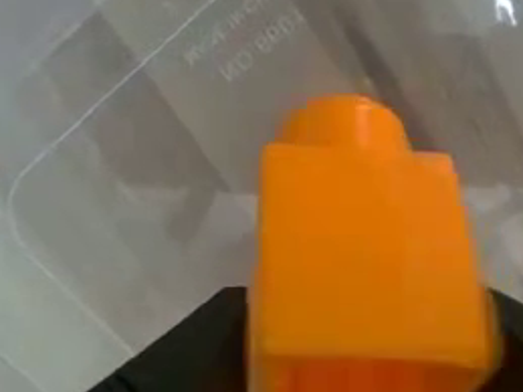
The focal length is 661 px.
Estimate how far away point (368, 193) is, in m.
0.096
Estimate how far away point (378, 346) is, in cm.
8.3
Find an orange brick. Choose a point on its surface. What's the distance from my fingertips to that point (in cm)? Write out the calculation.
Where the fingertips would meet: at (369, 322), depth ≈ 10.9 cm
Orange brick: at (368, 326), depth ≈ 8.4 cm
Ahead = object depth - fingertip depth = 8.4 - 10.9 = -2.5 cm
Right of the fingertips ≈ -0.2 cm
Down from the fingertips ≈ -0.4 cm
Total distance = sqrt(ahead^2 + right^2 + down^2) = sqrt((-2.5)^2 + (-0.2)^2 + (-0.4)^2) = 2.5 cm
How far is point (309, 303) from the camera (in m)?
0.085
